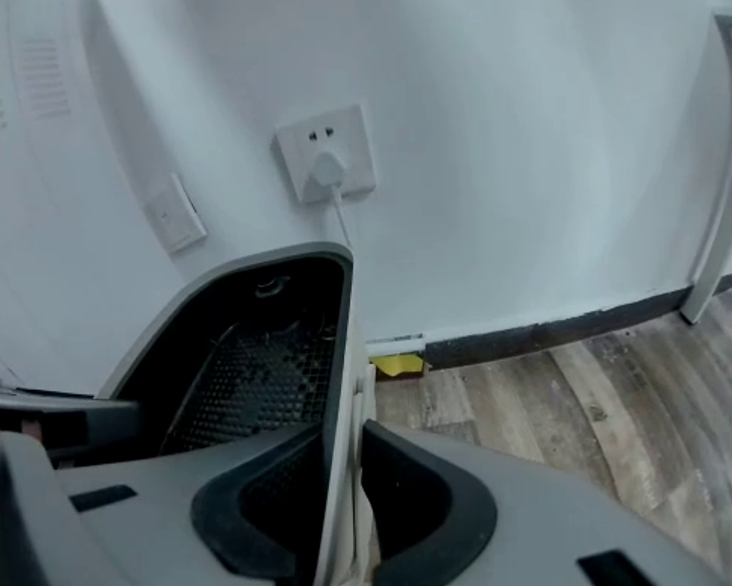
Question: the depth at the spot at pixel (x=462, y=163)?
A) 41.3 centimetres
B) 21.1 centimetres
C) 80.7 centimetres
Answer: B)

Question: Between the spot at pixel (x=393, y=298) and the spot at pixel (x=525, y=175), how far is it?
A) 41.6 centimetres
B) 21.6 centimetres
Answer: B)

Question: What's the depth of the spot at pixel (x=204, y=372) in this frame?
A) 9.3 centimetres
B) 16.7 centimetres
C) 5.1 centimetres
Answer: B)

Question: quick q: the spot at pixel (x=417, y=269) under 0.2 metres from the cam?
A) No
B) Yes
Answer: A)

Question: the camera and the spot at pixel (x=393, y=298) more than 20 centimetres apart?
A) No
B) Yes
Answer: B)

